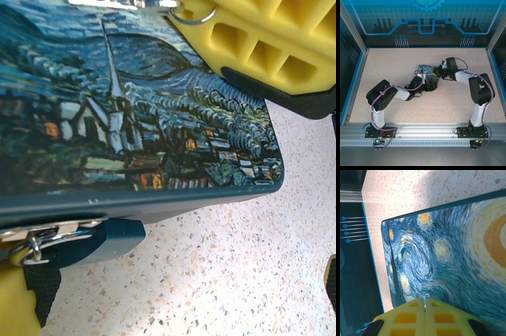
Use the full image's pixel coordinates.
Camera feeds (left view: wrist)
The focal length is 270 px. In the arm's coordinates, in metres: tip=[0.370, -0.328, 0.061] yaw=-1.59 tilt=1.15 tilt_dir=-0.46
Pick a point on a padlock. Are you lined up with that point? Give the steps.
Padlock: at (98, 241)
Going straight down, the gripper lands at: (118, 279)
Offset right in the image ~ -0.034 m
Offset up in the image ~ 0.002 m
Image right, in the arm's axes = (cos(yaw), sin(yaw)) = (cos(-1.59), sin(-1.59)) = (-0.019, -1.000)
Image up, in the arm's axes = (-sin(yaw), cos(yaw)) = (1.000, -0.019)
Move = offset right * image right + offset up * image up = -0.034 * (-0.019, -1.000) + 0.002 * (1.000, -0.019) = (0.003, 0.034) m
New position = tip + move = (0.370, -0.328) + (0.003, 0.034) = (0.373, -0.294) m
Length of the move = sqrt(0.003**2 + 0.034**2) = 0.034 m
Lined up (within 0.02 m)? 0.034 >= 0.02, so no
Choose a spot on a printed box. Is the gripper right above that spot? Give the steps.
Printed box: at (103, 119)
Going straight down, the gripper lands at: (118, 279)
Offset right in the image ~ -0.049 m
Offset up in the image ~ 0.021 m
Image right, in the arm's axes = (cos(yaw), sin(yaw)) = (cos(-1.59), sin(-1.59)) = (-0.019, -1.000)
Image up, in the arm's axes = (-sin(yaw), cos(yaw)) = (1.000, -0.019)
Move = offset right * image right + offset up * image up = -0.049 * (-0.019, -1.000) + 0.021 * (1.000, -0.019) = (0.022, 0.049) m
New position = tip + move = (0.370, -0.328) + (0.022, 0.049) = (0.392, -0.279) m
Length of the move = sqrt(0.022**2 + 0.049**2) = 0.054 m
Lined up (within 0.02 m)? 0.054 >= 0.02, so no
